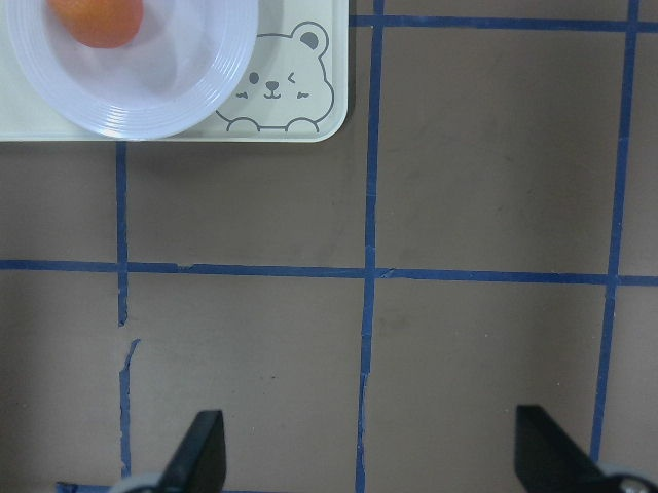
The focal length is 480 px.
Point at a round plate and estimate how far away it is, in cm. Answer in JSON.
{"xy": [151, 87], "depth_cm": 45.1}
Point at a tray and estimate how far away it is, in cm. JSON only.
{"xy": [291, 95], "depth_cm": 45.1}
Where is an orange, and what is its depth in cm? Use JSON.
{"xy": [99, 23], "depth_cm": 39.1}
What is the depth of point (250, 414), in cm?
48.6
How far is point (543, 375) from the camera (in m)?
0.481
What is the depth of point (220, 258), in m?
0.468
